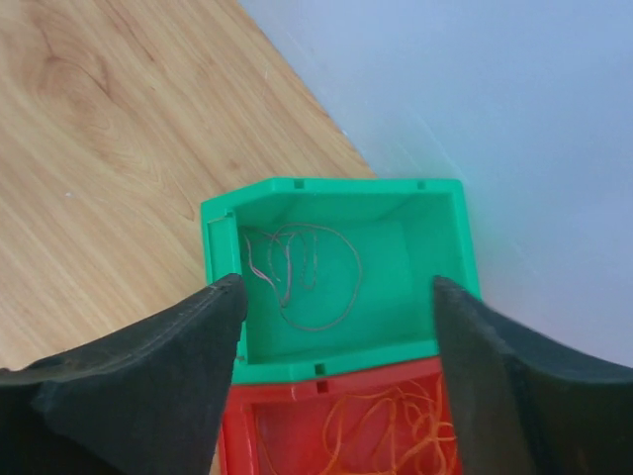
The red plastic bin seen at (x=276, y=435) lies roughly 198 millimetres from the fingertips.
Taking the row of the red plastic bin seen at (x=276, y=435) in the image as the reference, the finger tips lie above it.
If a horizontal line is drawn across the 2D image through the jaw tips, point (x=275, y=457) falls below it.
